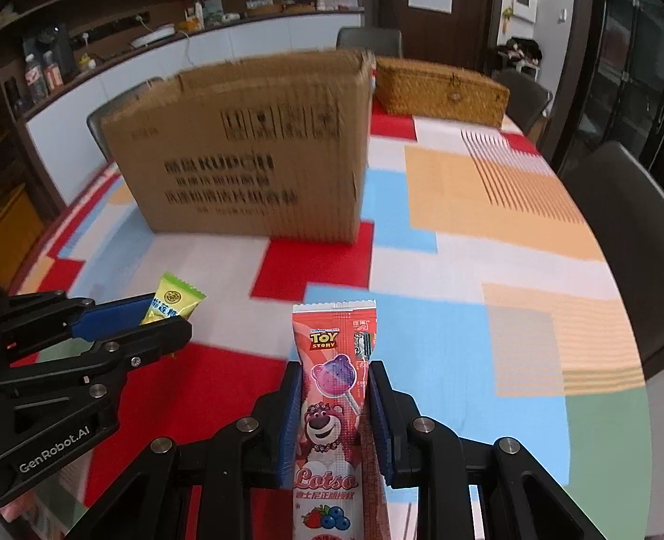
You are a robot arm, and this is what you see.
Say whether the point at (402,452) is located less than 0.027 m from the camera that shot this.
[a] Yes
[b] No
[b]
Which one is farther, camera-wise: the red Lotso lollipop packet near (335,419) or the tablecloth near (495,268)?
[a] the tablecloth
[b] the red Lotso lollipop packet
[a]
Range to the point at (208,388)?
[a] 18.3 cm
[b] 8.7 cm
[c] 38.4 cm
[a]
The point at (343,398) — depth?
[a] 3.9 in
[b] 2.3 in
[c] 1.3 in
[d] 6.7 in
[a]
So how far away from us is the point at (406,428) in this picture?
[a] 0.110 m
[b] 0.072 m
[b]
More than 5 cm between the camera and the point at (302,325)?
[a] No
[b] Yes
[b]
